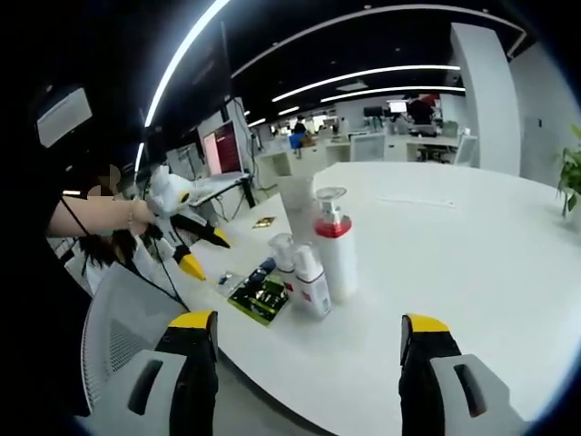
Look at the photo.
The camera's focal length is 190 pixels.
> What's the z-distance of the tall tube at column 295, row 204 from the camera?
Around 24.6 centimetres.
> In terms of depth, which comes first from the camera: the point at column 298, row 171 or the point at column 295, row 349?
The point at column 295, row 349.
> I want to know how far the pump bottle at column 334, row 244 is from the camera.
Around 22.0 centimetres.
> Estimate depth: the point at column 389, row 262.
Around 32.0 centimetres.
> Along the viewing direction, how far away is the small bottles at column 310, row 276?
Around 21.5 centimetres.
